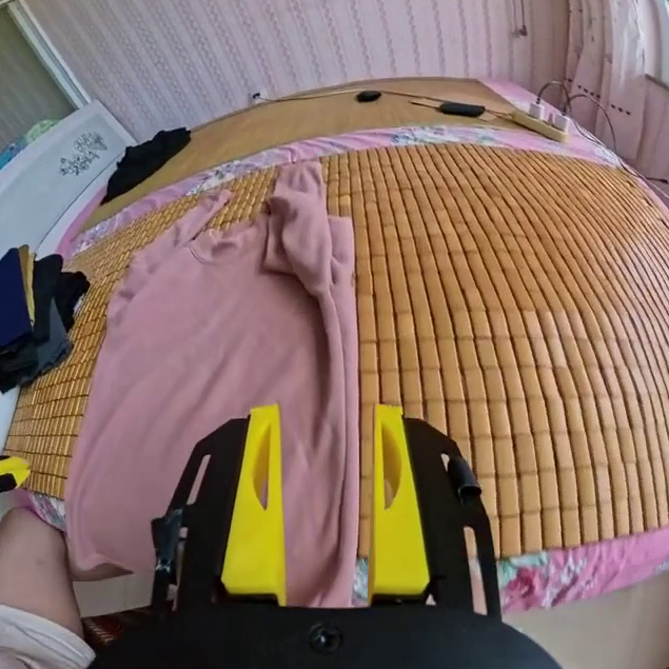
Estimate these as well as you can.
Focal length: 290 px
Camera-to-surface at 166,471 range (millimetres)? 319mm
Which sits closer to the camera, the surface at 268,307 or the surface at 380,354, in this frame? The surface at 380,354
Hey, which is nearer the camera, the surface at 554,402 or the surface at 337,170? The surface at 554,402
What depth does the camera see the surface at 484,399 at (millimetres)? 302mm
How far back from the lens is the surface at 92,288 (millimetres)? 678mm
